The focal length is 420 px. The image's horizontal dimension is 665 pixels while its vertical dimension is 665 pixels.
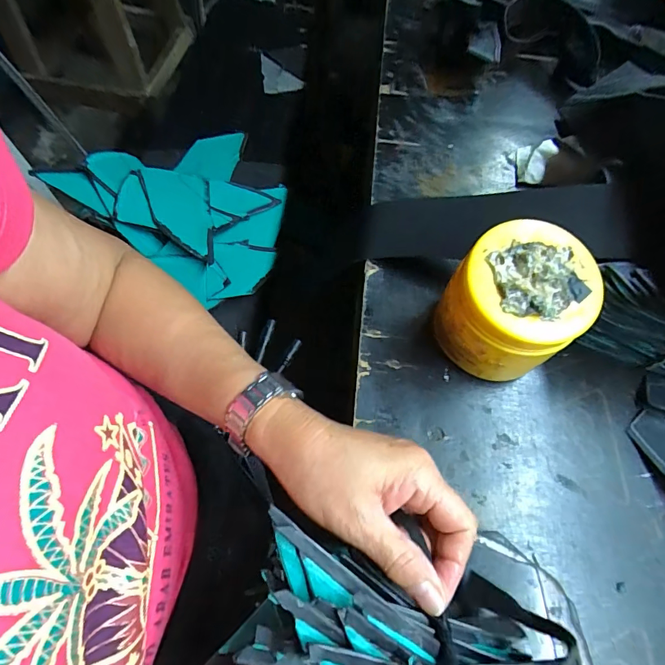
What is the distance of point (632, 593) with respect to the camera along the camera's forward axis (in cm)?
29.2

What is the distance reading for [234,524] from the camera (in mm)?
325

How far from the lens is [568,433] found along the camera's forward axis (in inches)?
13.28

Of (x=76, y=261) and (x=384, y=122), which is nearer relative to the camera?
(x=76, y=261)

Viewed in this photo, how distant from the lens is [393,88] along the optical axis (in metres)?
0.498

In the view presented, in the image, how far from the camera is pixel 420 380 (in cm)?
35.2

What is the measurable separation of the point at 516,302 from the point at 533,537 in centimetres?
17.4

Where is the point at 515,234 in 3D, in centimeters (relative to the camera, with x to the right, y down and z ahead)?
(12.7, -6.8, 29.0)

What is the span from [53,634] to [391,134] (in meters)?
0.488

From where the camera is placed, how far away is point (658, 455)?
0.325 meters

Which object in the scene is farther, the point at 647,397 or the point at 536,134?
the point at 536,134

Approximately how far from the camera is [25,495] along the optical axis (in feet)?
0.550

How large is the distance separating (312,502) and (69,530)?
0.365 ft

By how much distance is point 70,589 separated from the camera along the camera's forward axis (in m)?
0.182

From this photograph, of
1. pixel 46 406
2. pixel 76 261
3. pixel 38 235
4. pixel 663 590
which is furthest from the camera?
pixel 663 590

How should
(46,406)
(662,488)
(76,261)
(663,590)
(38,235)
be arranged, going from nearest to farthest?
(46,406) → (38,235) → (76,261) → (663,590) → (662,488)

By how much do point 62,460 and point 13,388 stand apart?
0.037 m

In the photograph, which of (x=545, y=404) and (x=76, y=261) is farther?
(x=545, y=404)

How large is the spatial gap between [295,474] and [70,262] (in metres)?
0.188

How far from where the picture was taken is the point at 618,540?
308 millimetres

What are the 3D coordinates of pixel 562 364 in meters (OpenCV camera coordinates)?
(0.197, 0.027, 0.357)

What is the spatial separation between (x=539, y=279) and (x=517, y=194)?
124 millimetres

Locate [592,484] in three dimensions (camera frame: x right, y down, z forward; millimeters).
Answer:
(201, 118, 324)
